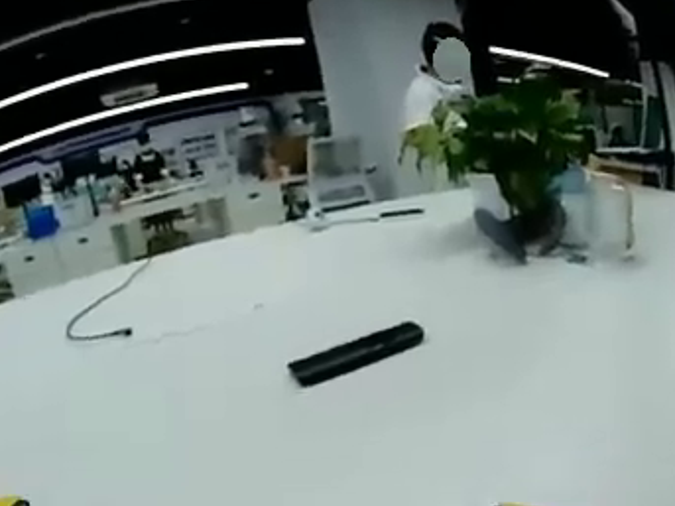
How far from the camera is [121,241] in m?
2.562

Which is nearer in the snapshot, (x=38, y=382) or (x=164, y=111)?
(x=38, y=382)

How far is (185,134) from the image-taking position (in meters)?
4.236

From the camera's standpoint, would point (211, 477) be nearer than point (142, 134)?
Yes

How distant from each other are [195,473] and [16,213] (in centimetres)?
396.5

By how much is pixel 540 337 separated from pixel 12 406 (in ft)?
2.041

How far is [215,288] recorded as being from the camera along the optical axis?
0.708m

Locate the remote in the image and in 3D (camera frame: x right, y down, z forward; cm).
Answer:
(357, 353), at (2.1, 10.0, 40.9)

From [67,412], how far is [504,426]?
0.430 metres

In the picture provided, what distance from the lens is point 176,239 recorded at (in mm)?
2980

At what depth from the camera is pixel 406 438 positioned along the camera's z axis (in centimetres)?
29.5

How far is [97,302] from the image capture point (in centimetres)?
72.7

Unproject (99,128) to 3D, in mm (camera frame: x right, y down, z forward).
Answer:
(-2665, -1518, 4097)

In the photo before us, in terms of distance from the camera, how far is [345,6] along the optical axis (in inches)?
120.24

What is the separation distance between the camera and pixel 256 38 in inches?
163.75

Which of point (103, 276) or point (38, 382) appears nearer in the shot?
point (38, 382)

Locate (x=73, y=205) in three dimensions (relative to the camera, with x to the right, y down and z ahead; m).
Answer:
(-2.045, -0.426, 2.797)

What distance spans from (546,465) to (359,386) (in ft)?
0.615
